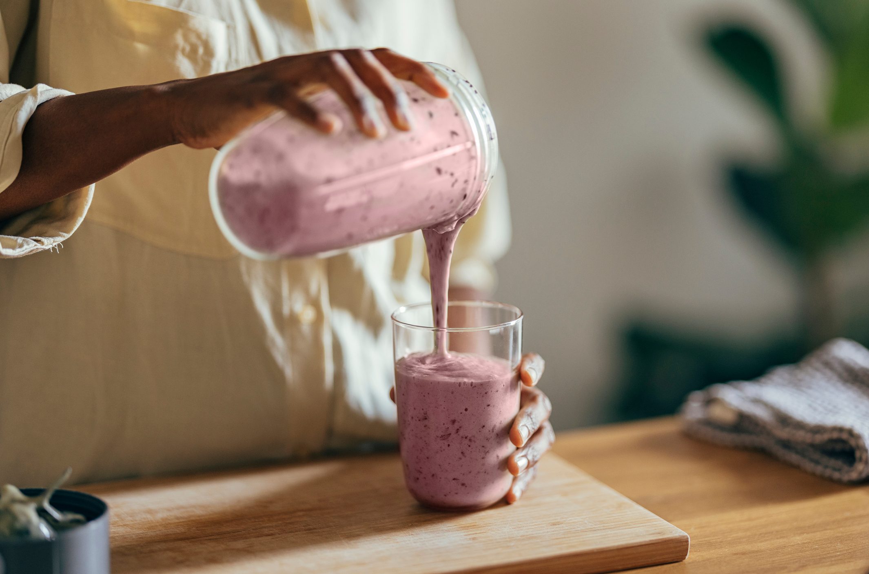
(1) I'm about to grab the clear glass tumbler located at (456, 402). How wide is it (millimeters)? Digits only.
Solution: 73
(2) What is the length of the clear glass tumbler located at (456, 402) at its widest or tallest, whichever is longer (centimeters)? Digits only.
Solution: 12.5
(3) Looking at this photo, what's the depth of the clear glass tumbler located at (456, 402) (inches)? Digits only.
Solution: 27.1
